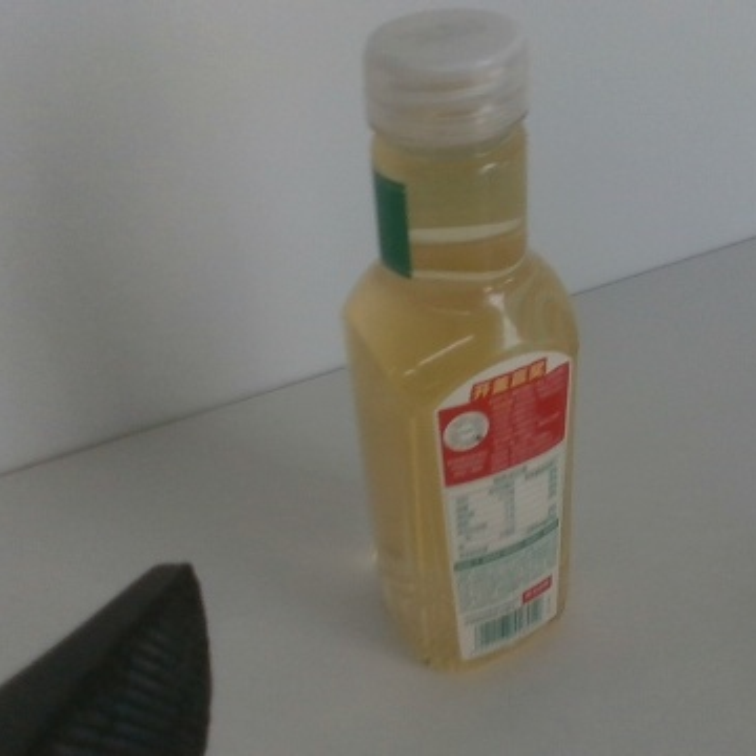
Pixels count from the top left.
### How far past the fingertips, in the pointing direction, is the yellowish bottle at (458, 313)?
The yellowish bottle at (458, 313): 13.1 cm.

